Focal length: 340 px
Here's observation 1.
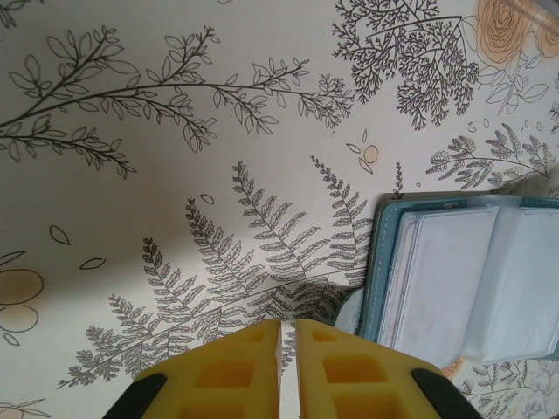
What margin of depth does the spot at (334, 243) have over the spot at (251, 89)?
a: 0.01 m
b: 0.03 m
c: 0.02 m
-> b
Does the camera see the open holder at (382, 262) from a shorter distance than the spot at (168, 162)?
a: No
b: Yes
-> a
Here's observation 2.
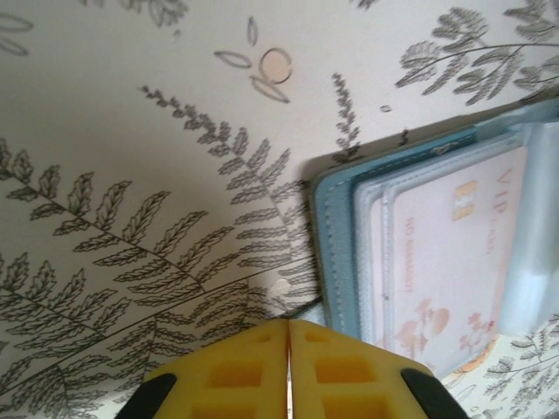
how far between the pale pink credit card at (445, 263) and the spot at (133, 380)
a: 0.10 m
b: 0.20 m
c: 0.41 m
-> a
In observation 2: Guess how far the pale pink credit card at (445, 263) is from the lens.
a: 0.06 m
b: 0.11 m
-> b
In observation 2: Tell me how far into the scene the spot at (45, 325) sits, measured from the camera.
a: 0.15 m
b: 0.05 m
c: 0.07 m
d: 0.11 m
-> c
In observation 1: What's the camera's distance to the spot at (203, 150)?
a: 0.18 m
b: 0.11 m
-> b
